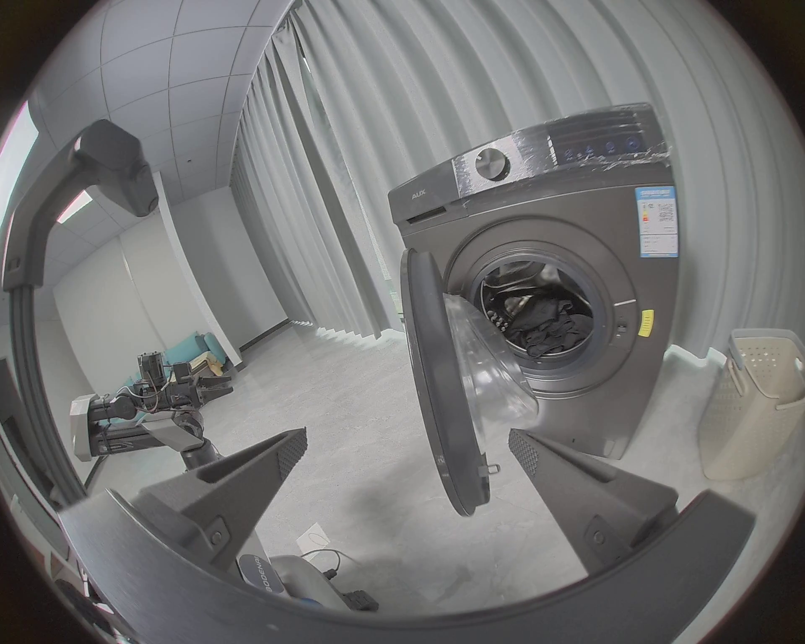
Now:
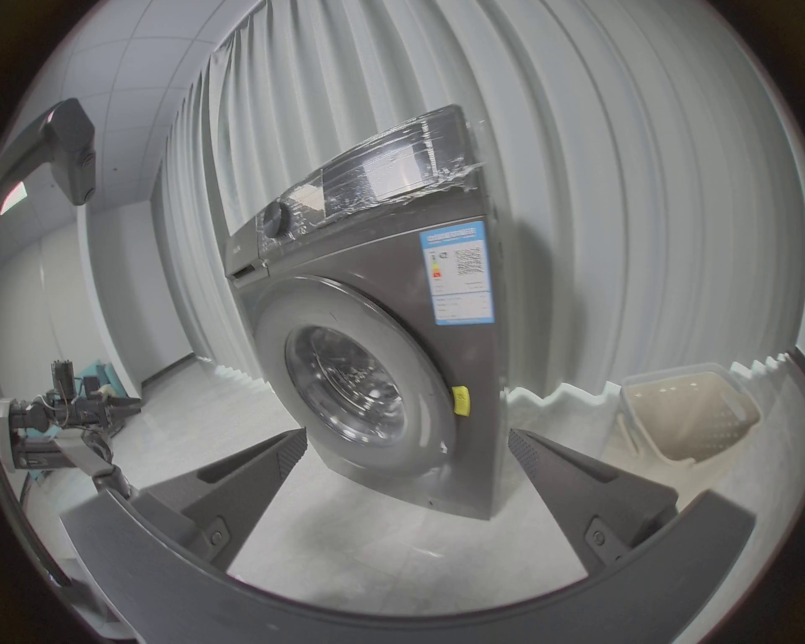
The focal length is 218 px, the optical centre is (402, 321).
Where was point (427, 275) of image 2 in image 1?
[638, 219]
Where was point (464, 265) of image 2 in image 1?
[663, 214]
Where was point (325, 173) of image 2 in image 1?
[551, 129]
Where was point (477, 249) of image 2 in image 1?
[671, 204]
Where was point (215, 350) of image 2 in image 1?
[316, 313]
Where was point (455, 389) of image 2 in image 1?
[645, 312]
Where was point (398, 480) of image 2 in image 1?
[548, 416]
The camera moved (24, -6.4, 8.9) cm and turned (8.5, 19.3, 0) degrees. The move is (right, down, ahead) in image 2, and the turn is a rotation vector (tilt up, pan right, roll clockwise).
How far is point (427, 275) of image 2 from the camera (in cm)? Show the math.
Same point in image 1: (638, 219)
Lens distortion: too large to triangulate
Estimated depth: about 24.6 cm
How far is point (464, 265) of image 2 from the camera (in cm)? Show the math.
Same point in image 1: (663, 214)
Lens distortion: too large to triangulate
Estimated depth: about 22.4 cm
